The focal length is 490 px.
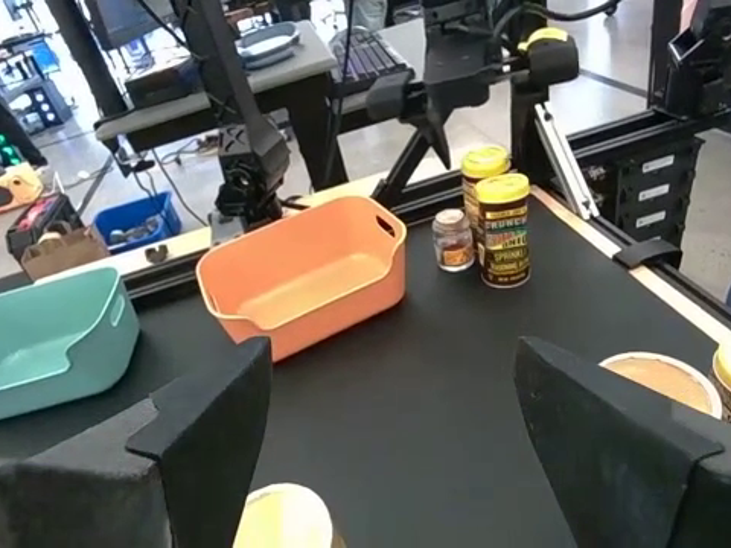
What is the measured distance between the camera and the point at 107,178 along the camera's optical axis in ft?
11.843

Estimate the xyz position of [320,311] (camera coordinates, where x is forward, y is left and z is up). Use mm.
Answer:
(464, 43, -35)

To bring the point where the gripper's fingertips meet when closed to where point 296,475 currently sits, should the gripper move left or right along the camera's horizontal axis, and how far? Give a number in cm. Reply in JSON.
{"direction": "left", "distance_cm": 6.1}

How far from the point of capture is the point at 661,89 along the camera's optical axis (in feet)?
2.353

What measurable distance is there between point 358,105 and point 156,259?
18.57 inches

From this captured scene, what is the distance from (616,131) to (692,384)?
0.537 m

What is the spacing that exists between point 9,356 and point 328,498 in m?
0.464

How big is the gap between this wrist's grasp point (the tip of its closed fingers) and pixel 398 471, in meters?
0.284

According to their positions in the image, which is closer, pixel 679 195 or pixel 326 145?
pixel 679 195

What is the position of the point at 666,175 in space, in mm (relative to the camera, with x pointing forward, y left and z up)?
(690, -415, 136)

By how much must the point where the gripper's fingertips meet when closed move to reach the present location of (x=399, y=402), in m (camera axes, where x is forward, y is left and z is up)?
(0.306, -0.022, -0.088)

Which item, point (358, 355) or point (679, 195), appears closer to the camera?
point (358, 355)

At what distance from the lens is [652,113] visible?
0.700m

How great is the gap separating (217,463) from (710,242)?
2.046 m

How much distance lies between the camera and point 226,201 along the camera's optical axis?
59.3cm

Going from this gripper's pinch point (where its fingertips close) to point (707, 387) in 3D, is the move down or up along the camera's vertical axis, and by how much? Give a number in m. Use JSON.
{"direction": "down", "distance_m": 0.035}

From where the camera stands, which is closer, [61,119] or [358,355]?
[358,355]

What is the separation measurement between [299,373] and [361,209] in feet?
0.673

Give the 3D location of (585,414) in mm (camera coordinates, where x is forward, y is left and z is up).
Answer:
(80, -35, -23)

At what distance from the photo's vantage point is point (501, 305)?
0.487 m

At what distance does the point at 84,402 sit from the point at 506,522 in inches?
16.67

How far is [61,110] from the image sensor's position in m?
4.508

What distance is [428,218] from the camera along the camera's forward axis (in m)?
0.652

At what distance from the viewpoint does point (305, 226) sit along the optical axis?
570 millimetres

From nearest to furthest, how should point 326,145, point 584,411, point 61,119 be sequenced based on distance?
point 584,411, point 326,145, point 61,119

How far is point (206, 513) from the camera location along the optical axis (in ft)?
0.231

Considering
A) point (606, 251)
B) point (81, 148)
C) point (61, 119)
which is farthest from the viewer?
point (61, 119)
